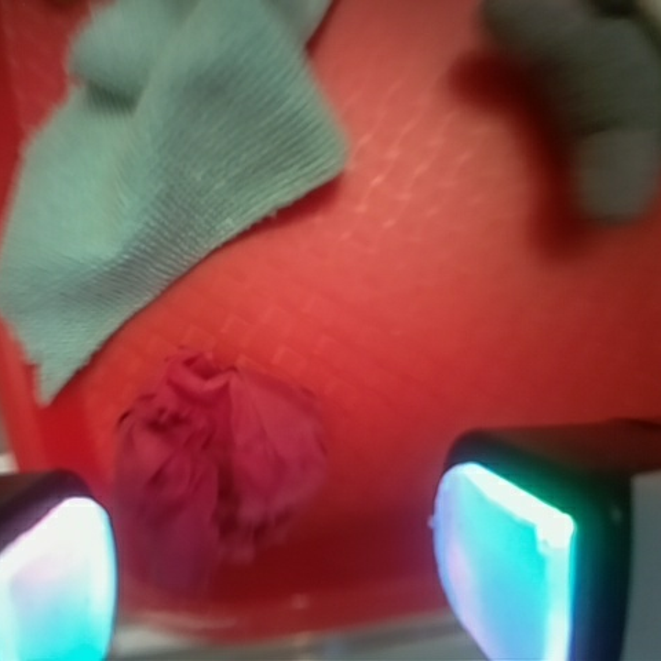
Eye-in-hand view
Query: I'd like to know the width of the red paper at (x=222, y=448).
Result: around 4.3 cm
Query: camera to the grey plush toy at (x=635, y=75) distance pls
Result: around 8.4 cm
Query: What is the depth value of the light blue cloth at (x=194, y=127)?
Result: around 9.7 cm
Query: Could you estimate how far the red paper at (x=222, y=448) is from the camera?
Result: around 9.5 cm
